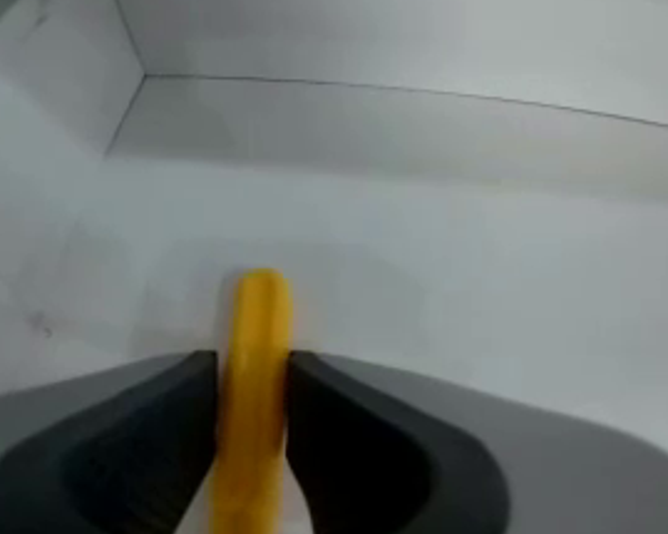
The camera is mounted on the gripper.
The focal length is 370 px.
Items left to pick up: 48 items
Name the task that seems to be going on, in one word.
Grasping
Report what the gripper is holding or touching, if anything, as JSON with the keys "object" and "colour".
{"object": "long, narrow stick-like item with a rounded end", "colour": "yellow-orange"}
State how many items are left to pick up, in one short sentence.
There are 48 items left to pick up.
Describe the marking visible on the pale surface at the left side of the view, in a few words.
A small, faint dark smudge
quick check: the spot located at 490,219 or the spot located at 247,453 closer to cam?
the spot located at 247,453
